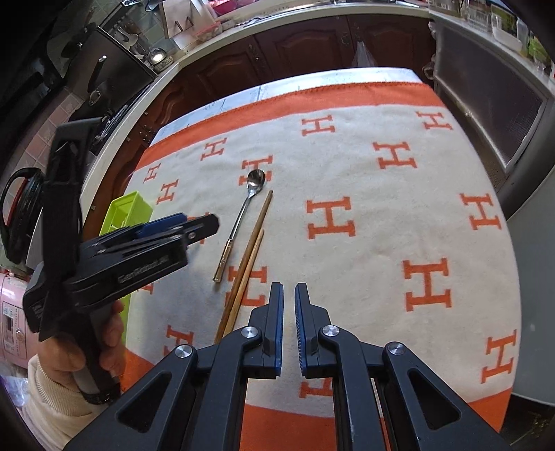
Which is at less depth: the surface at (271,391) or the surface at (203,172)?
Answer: the surface at (271,391)
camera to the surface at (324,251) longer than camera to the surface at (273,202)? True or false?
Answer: false
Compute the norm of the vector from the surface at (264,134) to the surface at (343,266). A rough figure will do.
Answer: 23 centimeters
